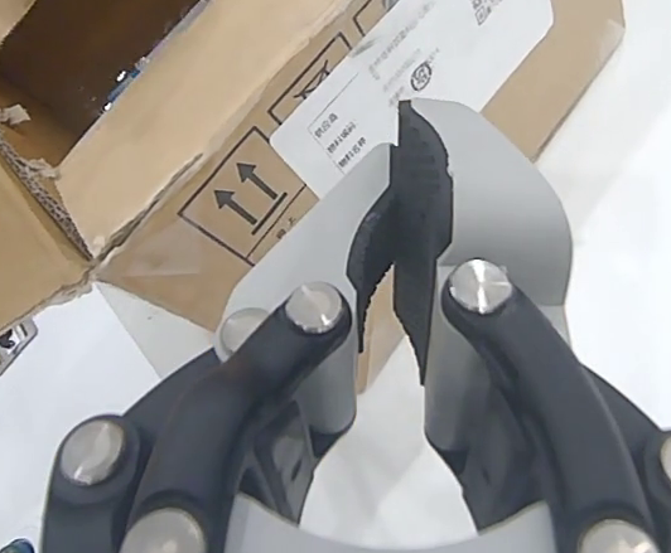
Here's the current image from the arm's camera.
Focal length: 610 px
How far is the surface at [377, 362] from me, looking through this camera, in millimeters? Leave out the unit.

294

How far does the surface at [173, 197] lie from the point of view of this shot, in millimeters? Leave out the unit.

174

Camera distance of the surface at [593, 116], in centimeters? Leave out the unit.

29.1

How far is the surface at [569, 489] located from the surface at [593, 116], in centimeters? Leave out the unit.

26.6

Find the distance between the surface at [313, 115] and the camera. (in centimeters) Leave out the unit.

18.7

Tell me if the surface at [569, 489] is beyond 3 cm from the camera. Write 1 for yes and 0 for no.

1

